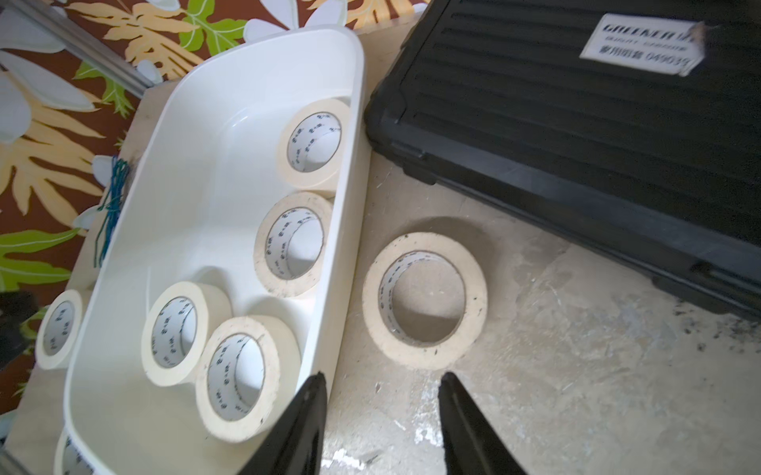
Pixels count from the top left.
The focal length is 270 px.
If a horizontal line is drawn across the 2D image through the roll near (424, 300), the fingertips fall below it.
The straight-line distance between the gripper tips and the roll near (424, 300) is 188 millimetres.
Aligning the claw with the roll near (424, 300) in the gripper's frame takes 46 millimetres right and 90 millimetres down.
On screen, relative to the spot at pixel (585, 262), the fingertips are lower.
